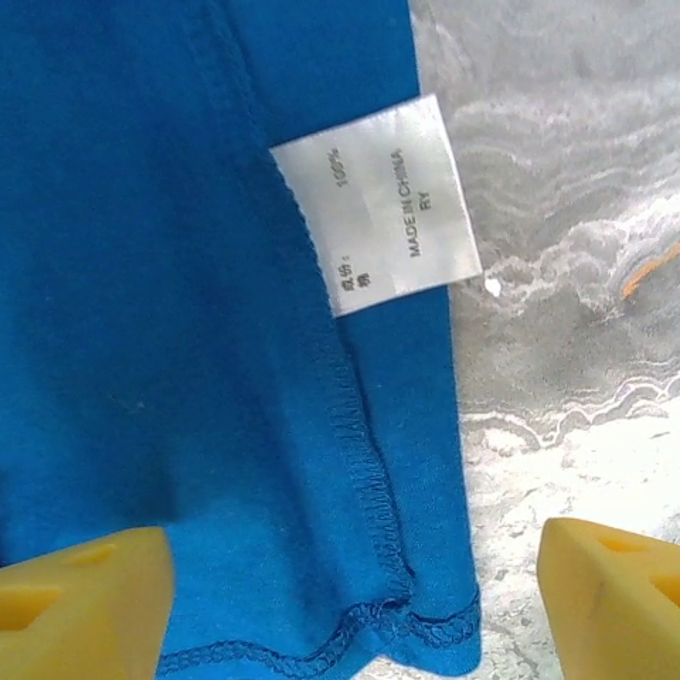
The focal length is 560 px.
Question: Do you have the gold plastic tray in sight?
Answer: no

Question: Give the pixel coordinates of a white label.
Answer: (376,206)

